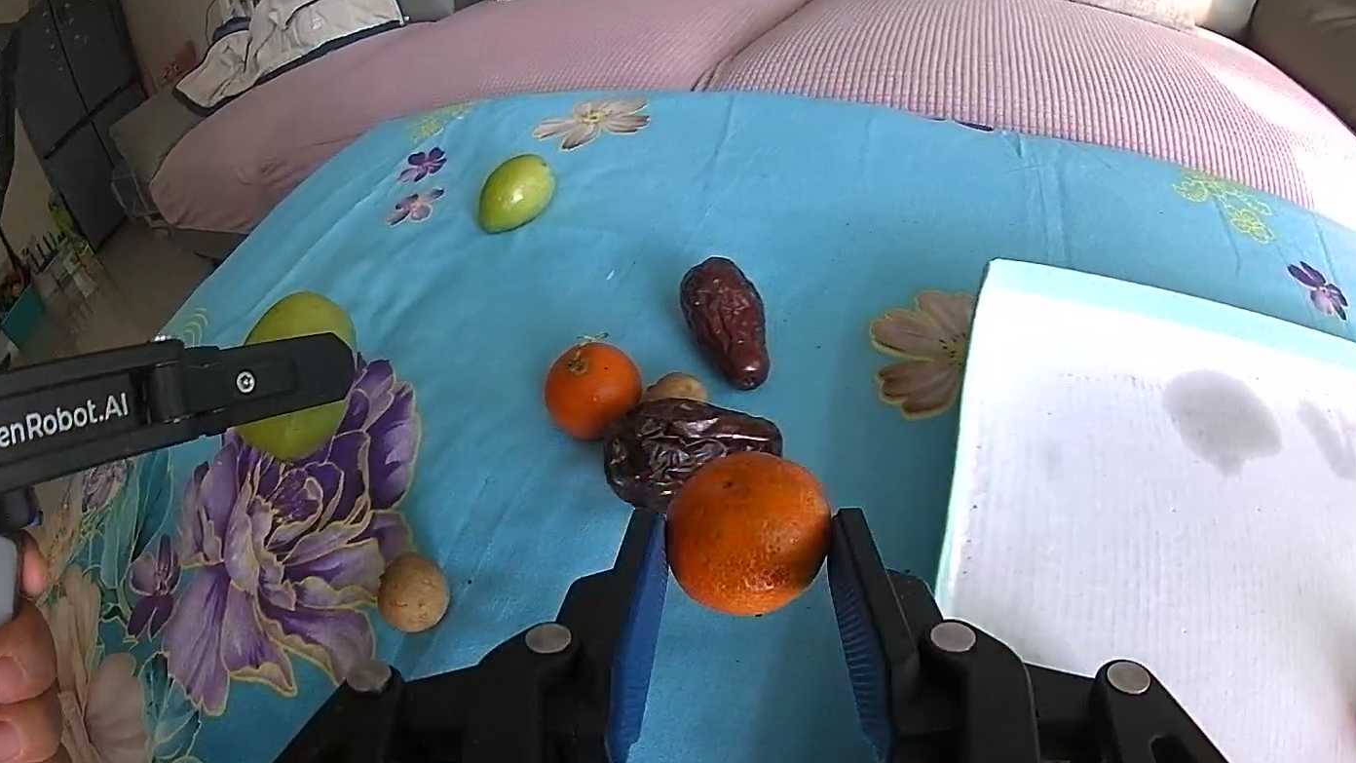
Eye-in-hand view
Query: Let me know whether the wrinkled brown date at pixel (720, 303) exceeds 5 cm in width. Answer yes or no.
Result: no
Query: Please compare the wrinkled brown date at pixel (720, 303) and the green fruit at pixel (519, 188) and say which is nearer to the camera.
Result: the wrinkled brown date
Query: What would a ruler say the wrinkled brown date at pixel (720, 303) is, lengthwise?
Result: about 5.3 cm
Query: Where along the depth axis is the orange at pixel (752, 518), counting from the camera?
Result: about 11.3 cm
